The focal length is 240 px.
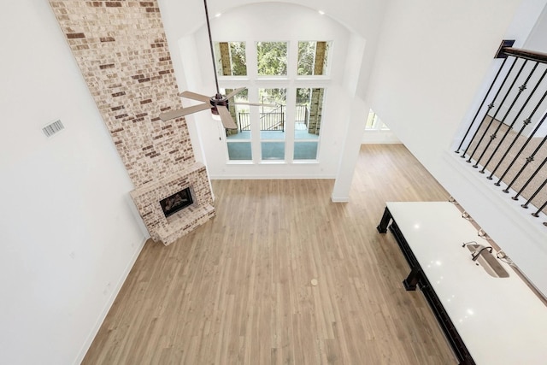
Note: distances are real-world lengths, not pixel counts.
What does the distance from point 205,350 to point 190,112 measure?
332 cm

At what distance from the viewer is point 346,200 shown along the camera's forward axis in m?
6.11

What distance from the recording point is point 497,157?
7.76ft

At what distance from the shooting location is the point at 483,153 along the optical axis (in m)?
2.15

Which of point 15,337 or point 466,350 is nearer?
point 15,337

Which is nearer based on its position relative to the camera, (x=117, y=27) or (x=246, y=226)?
(x=117, y=27)

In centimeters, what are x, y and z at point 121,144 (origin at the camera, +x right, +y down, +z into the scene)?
(-253, -63, 403)

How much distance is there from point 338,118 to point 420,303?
4106 mm

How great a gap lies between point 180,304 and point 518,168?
4.72 m

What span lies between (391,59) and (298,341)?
14.4 ft

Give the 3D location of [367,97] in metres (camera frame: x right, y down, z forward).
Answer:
(1.72, -1.56, 4.46)

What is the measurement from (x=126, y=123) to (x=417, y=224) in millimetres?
5287

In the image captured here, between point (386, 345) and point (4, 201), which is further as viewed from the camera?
point (386, 345)

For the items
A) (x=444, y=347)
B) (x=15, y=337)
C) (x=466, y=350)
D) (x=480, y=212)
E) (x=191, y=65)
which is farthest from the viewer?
(x=191, y=65)

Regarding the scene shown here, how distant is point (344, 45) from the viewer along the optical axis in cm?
496

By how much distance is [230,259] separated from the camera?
475 cm

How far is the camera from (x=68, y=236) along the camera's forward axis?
3.20 meters

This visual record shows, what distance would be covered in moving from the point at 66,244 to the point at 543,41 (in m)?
6.25

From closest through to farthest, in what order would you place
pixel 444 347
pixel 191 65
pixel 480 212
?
pixel 480 212
pixel 444 347
pixel 191 65

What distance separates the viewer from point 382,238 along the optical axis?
202 inches

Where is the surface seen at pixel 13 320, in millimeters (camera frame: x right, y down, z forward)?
(-2685, 1419, 2498)

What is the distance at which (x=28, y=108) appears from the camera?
105 inches

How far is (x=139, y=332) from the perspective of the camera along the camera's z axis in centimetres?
370
